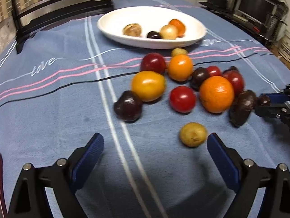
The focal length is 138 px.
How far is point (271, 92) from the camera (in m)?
0.209
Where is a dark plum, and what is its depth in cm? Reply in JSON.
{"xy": [263, 100], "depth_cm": 16.7}
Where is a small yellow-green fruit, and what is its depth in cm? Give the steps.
Location: (193, 134)
Edges: (183, 144), (202, 125)
Size in pixels = sqrt((202 - 183)^2 + (144 - 125)^2) = 27 px
Physical size: about 2.6 cm
Distance = focal length * physical size / size in pixels = 138 * 2.6 / 27 = 13.3 cm
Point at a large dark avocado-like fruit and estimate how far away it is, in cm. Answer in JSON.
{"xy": [242, 107], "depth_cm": 13.6}
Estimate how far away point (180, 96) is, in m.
0.154
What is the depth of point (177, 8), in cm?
45.2
